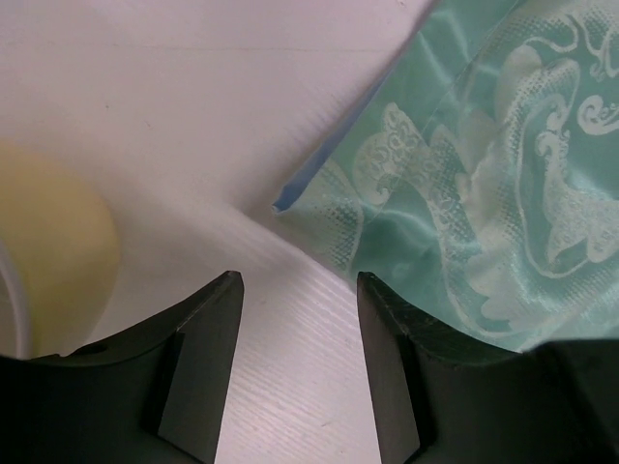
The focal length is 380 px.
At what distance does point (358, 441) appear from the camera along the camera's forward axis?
0.196 metres

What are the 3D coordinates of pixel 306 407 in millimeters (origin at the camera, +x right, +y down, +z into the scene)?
(-3, 84, 187)

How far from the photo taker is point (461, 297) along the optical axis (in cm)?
17.2

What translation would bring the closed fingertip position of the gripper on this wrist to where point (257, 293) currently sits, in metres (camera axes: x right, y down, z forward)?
(-0.019, 0.009, 0.022)

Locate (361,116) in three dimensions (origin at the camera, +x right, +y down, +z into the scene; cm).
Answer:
(2.1, -5.1, 16.1)

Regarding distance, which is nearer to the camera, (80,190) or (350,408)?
(80,190)

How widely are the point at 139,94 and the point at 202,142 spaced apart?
0.101 feet

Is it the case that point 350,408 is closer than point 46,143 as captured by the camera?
No

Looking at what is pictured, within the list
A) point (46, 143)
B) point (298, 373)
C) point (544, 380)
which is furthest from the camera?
point (298, 373)

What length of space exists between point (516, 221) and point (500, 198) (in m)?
0.014

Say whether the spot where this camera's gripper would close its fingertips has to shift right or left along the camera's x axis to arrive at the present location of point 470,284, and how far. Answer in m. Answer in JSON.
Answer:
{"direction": "right", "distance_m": 0.077}

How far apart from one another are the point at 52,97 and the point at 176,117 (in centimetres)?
4.7

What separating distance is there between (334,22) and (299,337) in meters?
0.144

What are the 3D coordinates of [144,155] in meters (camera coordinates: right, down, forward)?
(-0.070, -0.034, 0.157)

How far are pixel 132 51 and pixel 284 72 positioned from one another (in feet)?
0.203

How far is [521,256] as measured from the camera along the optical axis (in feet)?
0.580

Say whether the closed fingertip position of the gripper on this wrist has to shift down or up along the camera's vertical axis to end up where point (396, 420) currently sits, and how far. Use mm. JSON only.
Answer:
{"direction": "down", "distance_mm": 25}

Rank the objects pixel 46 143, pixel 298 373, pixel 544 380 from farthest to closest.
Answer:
pixel 298 373, pixel 46 143, pixel 544 380

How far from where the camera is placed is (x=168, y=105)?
6.16 inches

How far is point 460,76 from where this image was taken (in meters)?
0.180

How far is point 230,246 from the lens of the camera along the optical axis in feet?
0.553

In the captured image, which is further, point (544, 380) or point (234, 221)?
point (234, 221)

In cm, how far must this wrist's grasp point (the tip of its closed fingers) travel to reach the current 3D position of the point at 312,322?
4.1

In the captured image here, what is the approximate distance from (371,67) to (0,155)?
157 millimetres

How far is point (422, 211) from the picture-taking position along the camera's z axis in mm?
154

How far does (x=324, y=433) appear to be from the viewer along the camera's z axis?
19.1 centimetres

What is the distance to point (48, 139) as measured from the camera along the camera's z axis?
14.9 centimetres
